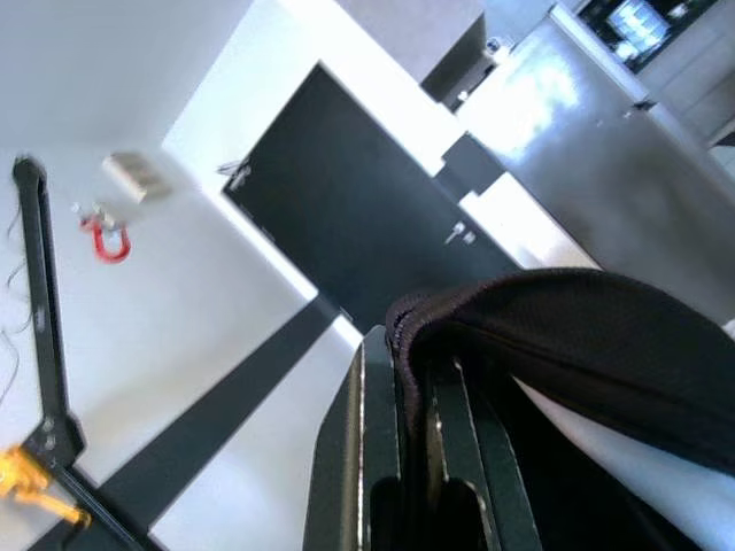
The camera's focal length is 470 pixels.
the point at [634, 390] distance to camera: 80 millimeters
Distance (the point at [689, 413], the point at [711, 458]): 8 millimeters
lens-to-point at [521, 504] distance: 60 millimeters
camera depth of the point at [689, 413]: 79 millimeters
d(the point at [706, 455], the point at [697, 473]): 4 millimeters
lens-to-point at [450, 450] distance: 65 millimeters
distance from camera to the point at [711, 458]: 78 millimeters
distance camera to the point at [697, 473]: 76 millimeters
